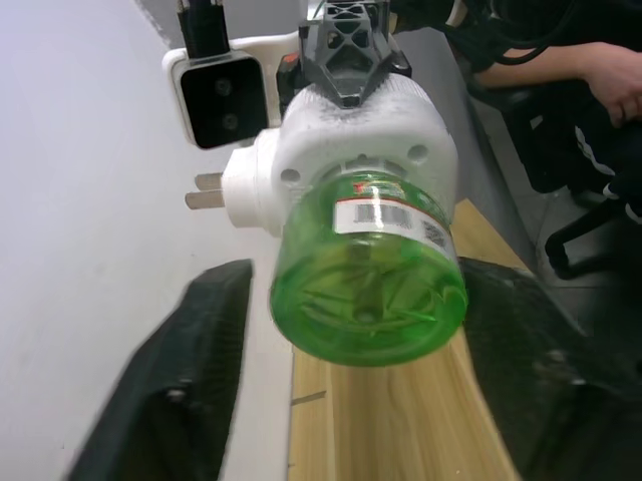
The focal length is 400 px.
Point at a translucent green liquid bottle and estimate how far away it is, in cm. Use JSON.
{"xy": [368, 293], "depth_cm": 8.9}
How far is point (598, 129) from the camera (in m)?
0.799
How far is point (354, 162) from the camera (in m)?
0.110
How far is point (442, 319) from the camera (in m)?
0.089
